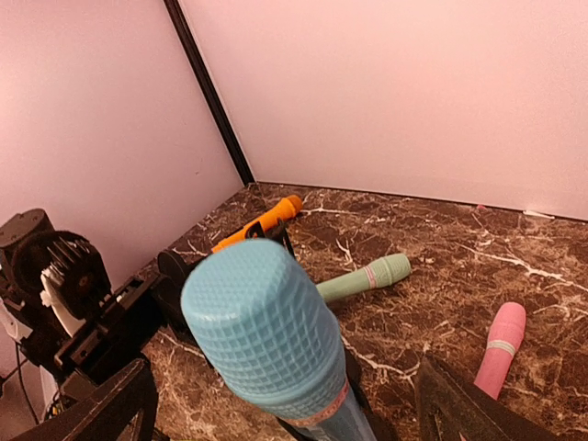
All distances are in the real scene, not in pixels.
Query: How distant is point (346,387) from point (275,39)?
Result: Roughly 72.9 cm.
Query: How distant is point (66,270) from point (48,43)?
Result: Roughly 77.7 cm.
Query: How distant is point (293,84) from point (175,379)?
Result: Roughly 66.6 cm.
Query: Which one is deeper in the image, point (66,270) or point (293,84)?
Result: Point (293,84) is the farther one.
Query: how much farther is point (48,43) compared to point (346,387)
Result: The gap is 43.3 cm.
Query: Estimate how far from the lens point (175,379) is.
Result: Point (175,379) sits about 44.1 cm away.
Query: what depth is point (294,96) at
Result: Somewhere near 72.4 cm.
